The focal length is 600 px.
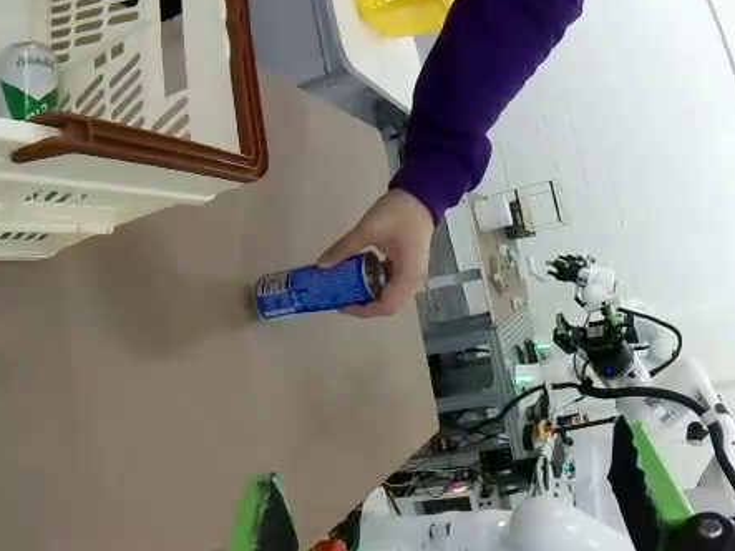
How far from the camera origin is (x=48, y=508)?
1.163ft

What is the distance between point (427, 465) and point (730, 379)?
2.501m

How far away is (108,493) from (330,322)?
432mm

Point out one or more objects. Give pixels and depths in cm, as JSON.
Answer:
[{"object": "green can", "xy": [30, 75], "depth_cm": 35.5}]

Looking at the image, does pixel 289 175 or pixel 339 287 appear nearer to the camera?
pixel 339 287

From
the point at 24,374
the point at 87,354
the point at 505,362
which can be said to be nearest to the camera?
the point at 24,374

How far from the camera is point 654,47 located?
142.58 inches

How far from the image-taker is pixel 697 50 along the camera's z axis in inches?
137.03

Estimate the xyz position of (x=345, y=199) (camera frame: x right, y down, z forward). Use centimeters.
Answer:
(-3.4, -11.7, 92.5)

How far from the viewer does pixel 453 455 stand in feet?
9.365

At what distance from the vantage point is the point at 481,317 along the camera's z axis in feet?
10.077

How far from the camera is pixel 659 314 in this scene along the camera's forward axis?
155.68 inches

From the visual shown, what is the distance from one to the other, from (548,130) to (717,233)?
1419 mm

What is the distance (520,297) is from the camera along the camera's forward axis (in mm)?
3109

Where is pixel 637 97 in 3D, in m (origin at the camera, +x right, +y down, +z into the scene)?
(1.853, -1.259, 3.749)

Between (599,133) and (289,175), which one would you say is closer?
(289,175)

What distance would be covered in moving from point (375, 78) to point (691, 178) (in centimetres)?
328.9

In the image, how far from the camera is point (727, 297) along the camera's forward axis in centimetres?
368.8
